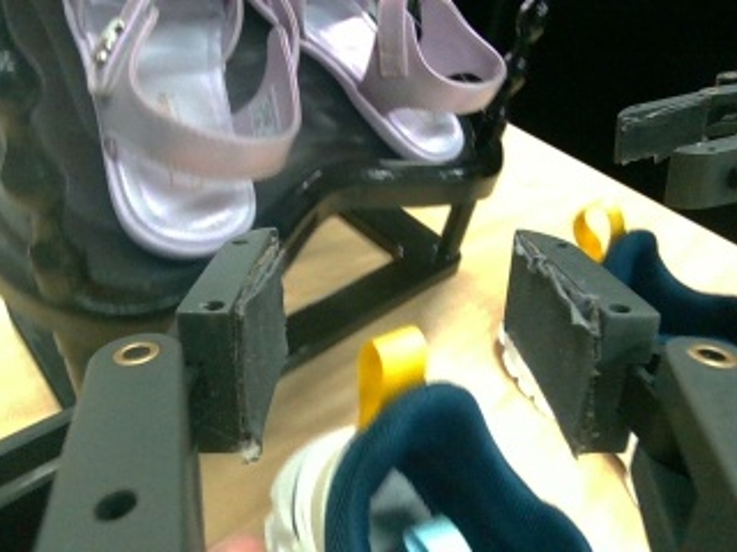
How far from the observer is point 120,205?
0.578ft

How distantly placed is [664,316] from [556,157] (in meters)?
0.340

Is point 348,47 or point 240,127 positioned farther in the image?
point 348,47

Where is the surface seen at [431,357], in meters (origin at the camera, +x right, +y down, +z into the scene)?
(0.039, 0.051, 0.310)

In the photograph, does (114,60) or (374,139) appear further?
(374,139)

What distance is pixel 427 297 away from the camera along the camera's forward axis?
0.350 metres

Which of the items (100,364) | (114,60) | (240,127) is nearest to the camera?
(100,364)

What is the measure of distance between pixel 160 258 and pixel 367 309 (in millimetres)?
157

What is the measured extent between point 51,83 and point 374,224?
23.5cm

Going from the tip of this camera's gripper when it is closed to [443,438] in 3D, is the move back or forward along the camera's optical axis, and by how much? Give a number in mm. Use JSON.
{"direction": "forward", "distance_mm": 61}

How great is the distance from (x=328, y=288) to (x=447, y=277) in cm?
9.1

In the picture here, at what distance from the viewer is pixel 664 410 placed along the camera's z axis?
6.9 centimetres

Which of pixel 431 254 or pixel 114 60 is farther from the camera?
pixel 431 254

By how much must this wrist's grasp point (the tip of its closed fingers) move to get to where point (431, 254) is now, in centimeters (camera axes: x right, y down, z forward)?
(4.3, -1.1, 26.0)

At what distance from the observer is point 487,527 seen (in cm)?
17.3

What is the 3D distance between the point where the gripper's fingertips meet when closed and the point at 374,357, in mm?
64

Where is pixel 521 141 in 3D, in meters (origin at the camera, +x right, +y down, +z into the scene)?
(0.178, -0.156, 0.581)

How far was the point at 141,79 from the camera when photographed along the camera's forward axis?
200 millimetres

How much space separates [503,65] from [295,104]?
126 mm

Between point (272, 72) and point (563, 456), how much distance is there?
0.243 m

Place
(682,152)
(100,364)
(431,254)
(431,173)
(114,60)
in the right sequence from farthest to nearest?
1. (431,254)
2. (431,173)
3. (682,152)
4. (114,60)
5. (100,364)

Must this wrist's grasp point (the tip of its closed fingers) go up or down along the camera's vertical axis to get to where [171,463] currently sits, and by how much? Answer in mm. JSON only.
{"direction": "down", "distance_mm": 24}

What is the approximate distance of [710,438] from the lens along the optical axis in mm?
56

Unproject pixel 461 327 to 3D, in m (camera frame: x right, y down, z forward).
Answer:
(0.062, 0.035, 0.334)

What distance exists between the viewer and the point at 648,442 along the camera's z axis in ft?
0.241

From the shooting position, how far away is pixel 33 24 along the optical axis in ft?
0.662

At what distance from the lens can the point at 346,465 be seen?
0.159 m
